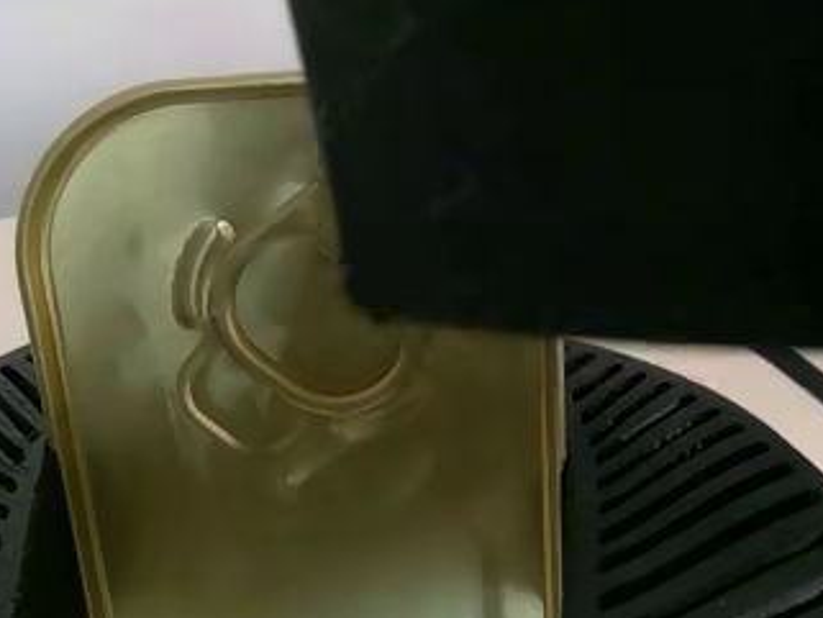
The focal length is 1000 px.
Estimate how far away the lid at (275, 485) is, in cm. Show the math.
Actual size ≈ 5.0 cm
Edges: (74, 523), (558, 432)
Size in pixels = √((558 − 74)² + (523 − 432)²) = 492 px
Depth = focal length × actual size ÷ size in pixels = 1000 × 5.0 ÷ 492 = 10.2 cm
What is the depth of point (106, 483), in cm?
10.1
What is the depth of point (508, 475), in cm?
10.1
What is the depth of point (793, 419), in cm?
48.1
